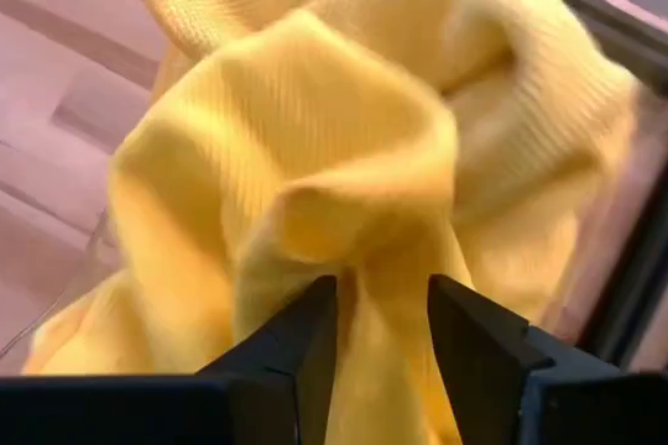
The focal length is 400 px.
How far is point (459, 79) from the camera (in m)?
0.124
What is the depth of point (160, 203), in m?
0.121
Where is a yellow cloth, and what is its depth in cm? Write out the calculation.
Position in the image: (380, 142)
Opposite edges: (122, 146), (569, 251)
Apparent span = √((569 − 122)² + (251 − 146)²) = 459 px
Real span ≈ 14.0 cm
Distance = focal length × real span / apparent span = 400 × 14.0 / 459 = 12.2 cm
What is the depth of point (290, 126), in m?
0.116
